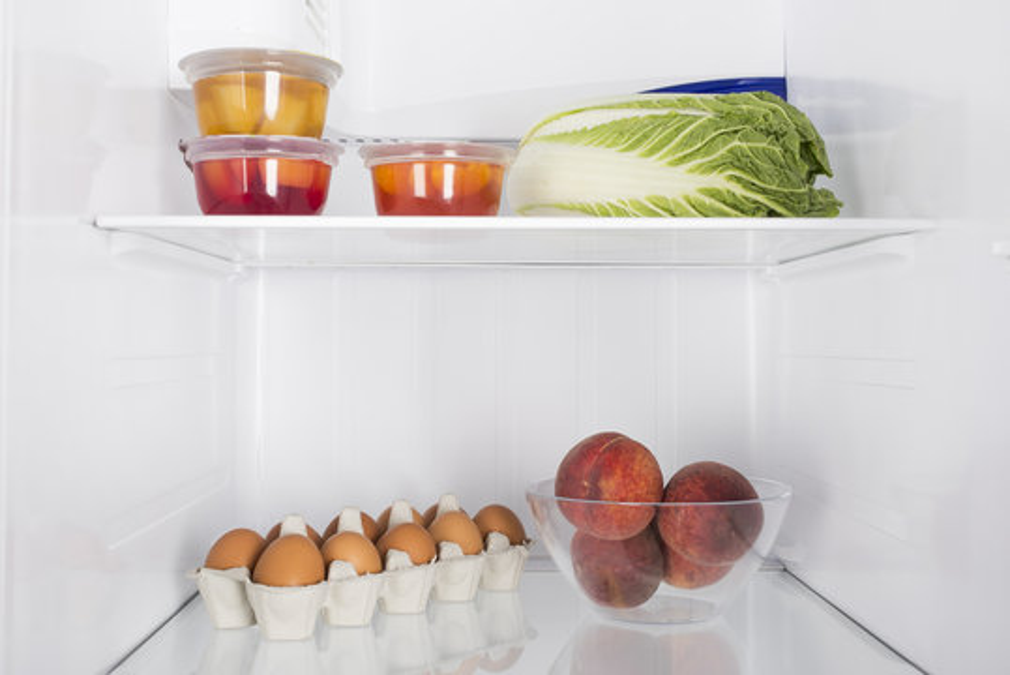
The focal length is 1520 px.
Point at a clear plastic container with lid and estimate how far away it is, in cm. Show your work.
Pixel: (261, 90)
Opposite edges: (193, 87), (328, 94)
Apparent size = √((328 - 193)² + (94 - 87)²) = 135 px
Actual size ≈ 9.6 cm
Distance = focal length · actual size / apparent size = 1520 · 9.6 / 135 = 108.1 cm
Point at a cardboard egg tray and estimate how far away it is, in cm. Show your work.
Pixel: (360, 591)
Opposite edges: (207, 606), (521, 569)
Apparent size = √((521 - 207)² + (606 - 569)²) = 316 px
Actual size ≈ 23.2 cm
Distance = focal length · actual size / apparent size = 1520 · 23.2 / 316 = 111.6 cm
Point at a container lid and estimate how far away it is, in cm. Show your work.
Pixel: (259, 64)
Opposite edges: (178, 62), (341, 68)
Apparent size = √((341 - 178)² + (68 - 62)²) = 163 px
Actual size ≈ 11.5 cm
Distance = focal length · actual size / apparent size = 1520 · 11.5 / 163 = 107.2 cm
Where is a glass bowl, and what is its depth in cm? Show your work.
Pixel: (666, 557)
Opposite edges: (551, 555), (771, 548)
Apparent size = √((771 - 551)² + (555 - 548)²) = 220 px
Actual size ≈ 15.8 cm
Distance = focal length · actual size / apparent size = 1520 · 15.8 / 220 = 109.2 cm
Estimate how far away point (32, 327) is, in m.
0.913
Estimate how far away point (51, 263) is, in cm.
93.6
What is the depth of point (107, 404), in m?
1.022
